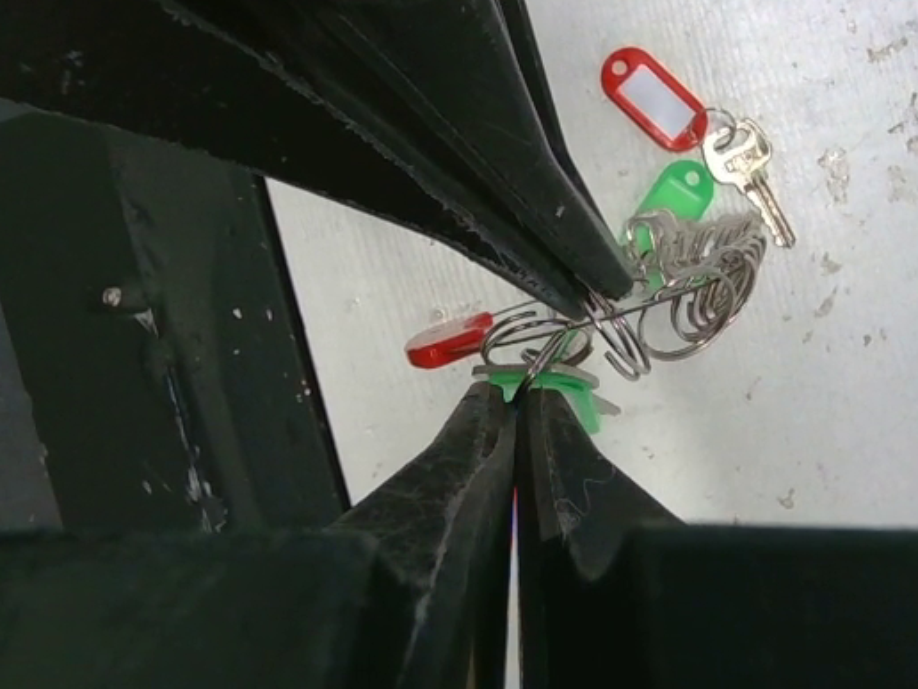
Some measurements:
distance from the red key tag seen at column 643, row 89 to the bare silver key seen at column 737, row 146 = 4 centimeters.
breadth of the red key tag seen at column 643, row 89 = 2 centimeters.
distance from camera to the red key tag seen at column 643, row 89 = 31 centimeters.
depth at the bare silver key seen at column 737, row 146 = 30 centimeters.
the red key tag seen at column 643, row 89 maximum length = 5 centimeters.
